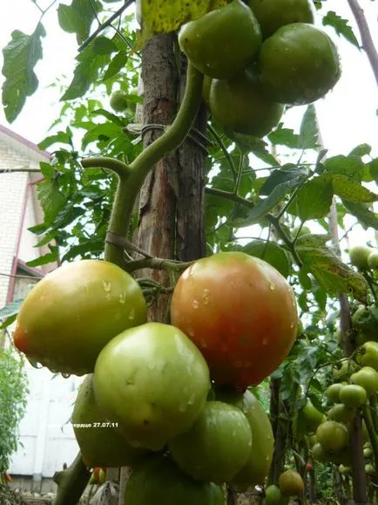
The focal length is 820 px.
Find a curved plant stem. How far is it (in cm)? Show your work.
Location: (146, 163)
Edge pixels: (104, 257), (200, 74)
Apparent size = √((200 − 104)² + (257 − 74)²) = 207 px
Physical size ≈ 14.9 cm
Distance from the camera = focal length × physical size ÷ apparent size = 820 × 14.9 ÷ 207 = 59.0 cm
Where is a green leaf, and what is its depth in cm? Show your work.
Location: (270, 201)
Edge pixels: (235, 227), (307, 173)
Apparent size = √((307 − 235)² + (227 − 173)²) = 90 px
Physical size ≈ 6.6 cm
Distance from the camera = focal length × physical size ÷ apparent size = 820 × 6.6 ÷ 90 = 60.1 cm
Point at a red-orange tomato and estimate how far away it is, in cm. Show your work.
Location: (237, 317)
Edge pixels: (202, 259), (270, 372)
Apparent size = √((270 − 202)² + (372 − 259)²) = 132 px
Physical size ≈ 8.2 cm
Distance from the camera = focal length × physical size ÷ apparent size = 820 × 8.2 ÷ 132 = 50.9 cm
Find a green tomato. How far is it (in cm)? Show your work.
Location: (78, 314)
Edge pixels: (19, 349), (134, 279)
Apparent size = √((134 − 19)² + (349 − 279)²) = 135 px
Physical size ≈ 8.3 cm
Distance from the camera = focal length × physical size ÷ apparent size = 820 × 8.3 ÷ 135 = 50.4 cm
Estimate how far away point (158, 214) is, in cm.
67.0
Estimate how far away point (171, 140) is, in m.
0.597
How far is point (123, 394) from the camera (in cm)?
46.1
